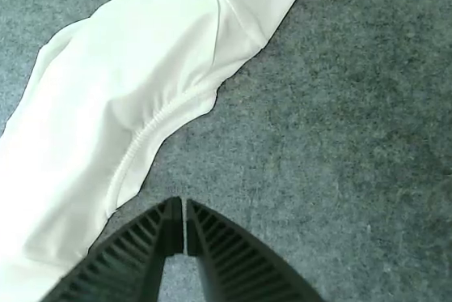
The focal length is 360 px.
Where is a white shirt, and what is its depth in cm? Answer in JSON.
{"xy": [124, 107], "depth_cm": 27.4}
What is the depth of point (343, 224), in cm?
28.0
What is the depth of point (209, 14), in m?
0.268
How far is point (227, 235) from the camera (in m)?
0.111
